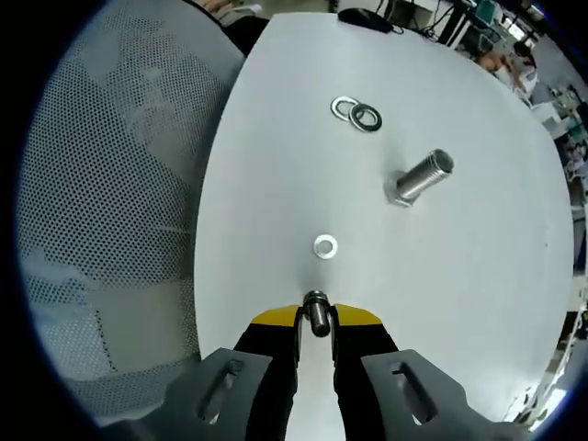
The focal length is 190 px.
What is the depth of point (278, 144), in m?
0.176
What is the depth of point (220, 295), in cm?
15.1
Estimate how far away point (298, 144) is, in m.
0.176
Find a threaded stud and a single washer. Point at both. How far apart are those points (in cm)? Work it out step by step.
Threaded stud: at (421, 176), depth ≈ 11.8 cm
Single washer: at (325, 245), depth ≈ 15.9 cm
Offset in the image plane ≈ 8.4 cm
Depth offset = 15.9 - 11.8 = 4.1 cm
Distance = √(offset in the image plane² + depth offset²) = √(8.4² + 4.1²) = 9.3 cm
